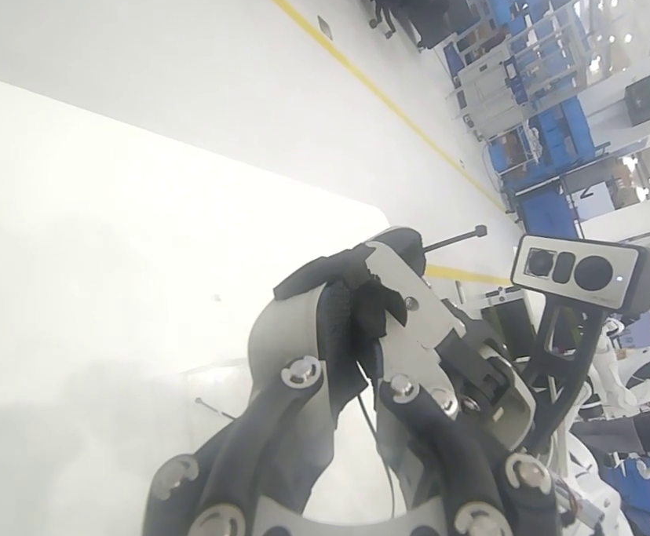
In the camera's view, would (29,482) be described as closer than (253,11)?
Yes

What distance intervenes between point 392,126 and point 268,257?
2703 millimetres

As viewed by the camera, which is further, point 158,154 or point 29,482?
point 158,154

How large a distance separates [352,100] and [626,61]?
5956 millimetres

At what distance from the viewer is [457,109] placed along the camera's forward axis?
490.3 cm

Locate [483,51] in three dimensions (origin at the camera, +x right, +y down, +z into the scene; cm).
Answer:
(240.6, -317.6, 525.6)

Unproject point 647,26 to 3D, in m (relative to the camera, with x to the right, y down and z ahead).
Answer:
(5.008, -3.699, 5.223)

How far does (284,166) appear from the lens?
167.9 cm

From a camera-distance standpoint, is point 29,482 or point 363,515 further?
point 363,515

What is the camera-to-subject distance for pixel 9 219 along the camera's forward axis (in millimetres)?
286

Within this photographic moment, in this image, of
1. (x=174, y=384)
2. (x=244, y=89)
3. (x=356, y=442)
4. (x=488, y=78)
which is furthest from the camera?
(x=488, y=78)

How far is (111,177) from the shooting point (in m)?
0.356

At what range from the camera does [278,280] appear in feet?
1.546

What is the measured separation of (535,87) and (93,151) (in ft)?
20.209

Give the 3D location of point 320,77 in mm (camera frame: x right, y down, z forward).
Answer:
(-3, -1108, 2185)

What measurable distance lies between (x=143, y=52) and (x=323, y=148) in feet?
2.934

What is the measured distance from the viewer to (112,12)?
1.269 metres

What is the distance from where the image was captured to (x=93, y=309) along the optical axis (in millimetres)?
303

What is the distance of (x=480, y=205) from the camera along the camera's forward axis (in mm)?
4337

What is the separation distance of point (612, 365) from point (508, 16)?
5.644m

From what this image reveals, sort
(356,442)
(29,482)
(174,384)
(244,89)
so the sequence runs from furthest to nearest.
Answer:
(244,89) > (356,442) > (174,384) > (29,482)

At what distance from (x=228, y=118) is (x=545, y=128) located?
574.2cm

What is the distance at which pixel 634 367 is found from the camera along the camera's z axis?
65.68 inches
